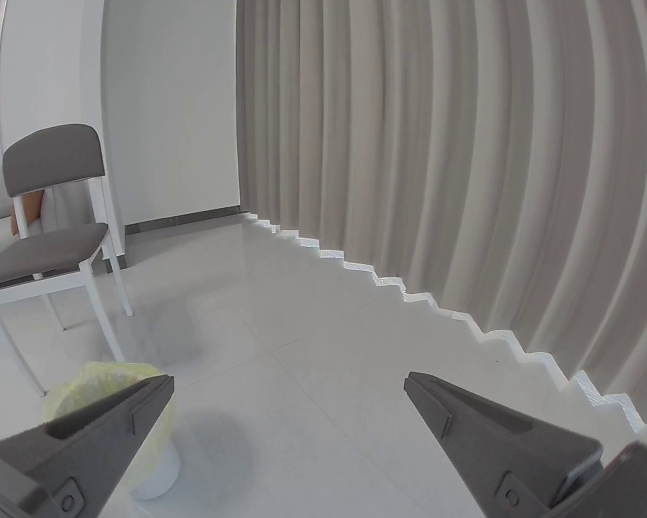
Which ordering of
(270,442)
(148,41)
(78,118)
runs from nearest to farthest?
(270,442) → (78,118) → (148,41)

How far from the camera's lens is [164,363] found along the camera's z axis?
710 mm

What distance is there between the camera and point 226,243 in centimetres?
171.2

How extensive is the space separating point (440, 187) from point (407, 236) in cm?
28.2

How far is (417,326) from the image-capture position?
1.01 m

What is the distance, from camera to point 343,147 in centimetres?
135.4

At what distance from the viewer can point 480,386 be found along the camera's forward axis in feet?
2.36

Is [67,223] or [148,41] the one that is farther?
[148,41]

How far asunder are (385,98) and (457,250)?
0.78 m

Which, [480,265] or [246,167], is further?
[246,167]

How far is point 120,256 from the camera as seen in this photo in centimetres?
121.9

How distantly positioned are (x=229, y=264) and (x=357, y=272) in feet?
2.46

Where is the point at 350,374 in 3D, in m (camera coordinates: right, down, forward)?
(0.094, 0.367, 0.773)

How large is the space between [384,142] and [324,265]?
0.75m

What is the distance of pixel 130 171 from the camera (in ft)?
5.29

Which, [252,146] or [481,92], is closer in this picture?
[481,92]

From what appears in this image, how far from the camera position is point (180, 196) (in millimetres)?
1975

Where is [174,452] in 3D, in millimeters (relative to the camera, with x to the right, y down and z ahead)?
(-321, 443, 420)

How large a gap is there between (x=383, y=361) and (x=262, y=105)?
6.300 feet

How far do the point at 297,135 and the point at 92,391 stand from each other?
1710mm

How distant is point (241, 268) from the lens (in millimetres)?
1388

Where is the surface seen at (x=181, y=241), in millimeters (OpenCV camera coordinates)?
(-1070, -135, 1711)

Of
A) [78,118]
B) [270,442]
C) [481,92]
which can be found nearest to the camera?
[270,442]
